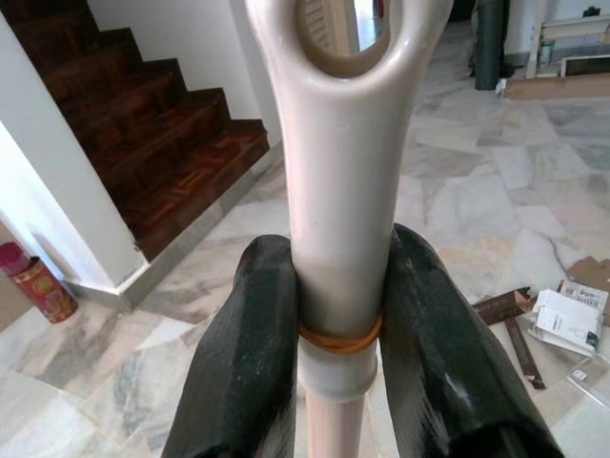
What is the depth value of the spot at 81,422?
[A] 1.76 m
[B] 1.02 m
B

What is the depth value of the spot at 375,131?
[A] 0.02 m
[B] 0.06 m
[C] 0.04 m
B

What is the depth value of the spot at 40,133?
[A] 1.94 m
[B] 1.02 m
B

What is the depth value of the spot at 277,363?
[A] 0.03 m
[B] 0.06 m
B

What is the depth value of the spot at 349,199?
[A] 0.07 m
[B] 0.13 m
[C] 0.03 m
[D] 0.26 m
A

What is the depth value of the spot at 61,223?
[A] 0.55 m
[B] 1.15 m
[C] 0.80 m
B

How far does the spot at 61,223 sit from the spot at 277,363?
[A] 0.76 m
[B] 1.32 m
B

